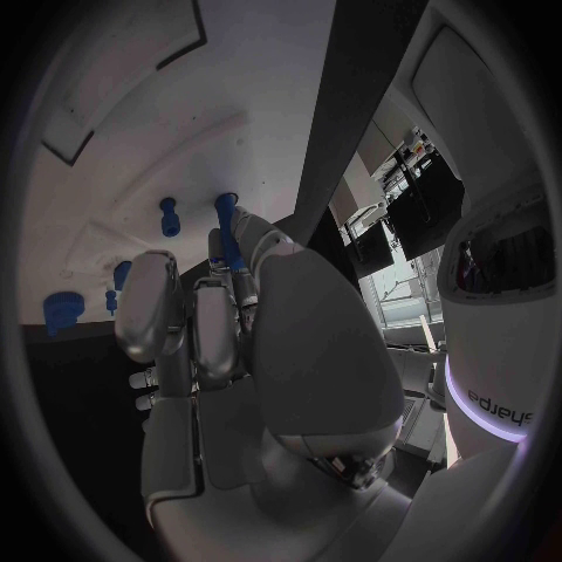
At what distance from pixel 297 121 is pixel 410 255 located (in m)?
1.142

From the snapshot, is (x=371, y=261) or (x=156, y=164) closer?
(x=156, y=164)

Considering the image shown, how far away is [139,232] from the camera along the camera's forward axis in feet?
0.326

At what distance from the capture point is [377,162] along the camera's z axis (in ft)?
2.309

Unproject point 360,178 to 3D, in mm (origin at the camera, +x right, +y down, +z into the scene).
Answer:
(763, -748, 1213)

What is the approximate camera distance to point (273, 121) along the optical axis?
8.5 centimetres

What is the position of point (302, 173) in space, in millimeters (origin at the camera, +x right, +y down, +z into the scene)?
(29, -95, 159)

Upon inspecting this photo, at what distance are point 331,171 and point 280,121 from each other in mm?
120

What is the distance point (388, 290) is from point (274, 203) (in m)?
3.808

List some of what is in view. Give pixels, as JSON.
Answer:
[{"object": "blue peg", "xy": [230, 238]}]

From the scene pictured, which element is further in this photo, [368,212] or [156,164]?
[368,212]

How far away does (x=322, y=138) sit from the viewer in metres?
0.121

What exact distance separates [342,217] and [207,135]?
1485 mm

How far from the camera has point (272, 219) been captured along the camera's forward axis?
224 mm

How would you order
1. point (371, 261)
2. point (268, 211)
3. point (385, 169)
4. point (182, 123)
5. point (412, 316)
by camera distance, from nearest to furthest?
point (182, 123), point (268, 211), point (385, 169), point (371, 261), point (412, 316)

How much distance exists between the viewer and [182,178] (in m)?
0.085

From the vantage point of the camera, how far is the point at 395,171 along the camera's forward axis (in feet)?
2.614

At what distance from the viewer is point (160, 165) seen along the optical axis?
0.068m
